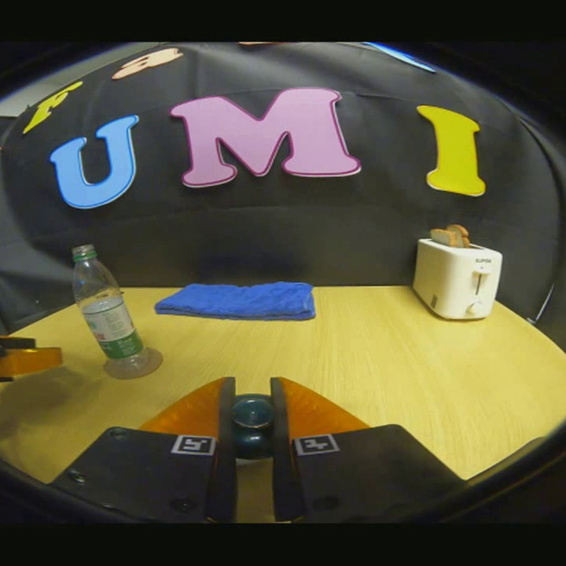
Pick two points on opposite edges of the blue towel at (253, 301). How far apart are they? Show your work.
Actual size: about 33.2 cm
Edges: (161, 301), (313, 301)
Apparent size = 313 - 161 = 152 px
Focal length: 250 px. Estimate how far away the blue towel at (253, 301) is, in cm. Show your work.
Distance from the camera = focal length * actual size / apparent size = 250 * 33.2 / 152 = 54.6 cm
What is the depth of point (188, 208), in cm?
56.1
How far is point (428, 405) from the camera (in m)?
0.202
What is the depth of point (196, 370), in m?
0.330
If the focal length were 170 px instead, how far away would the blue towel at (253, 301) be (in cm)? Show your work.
Distance from the camera = focal length * actual size / apparent size = 170 * 33.2 / 152 = 37.1 cm
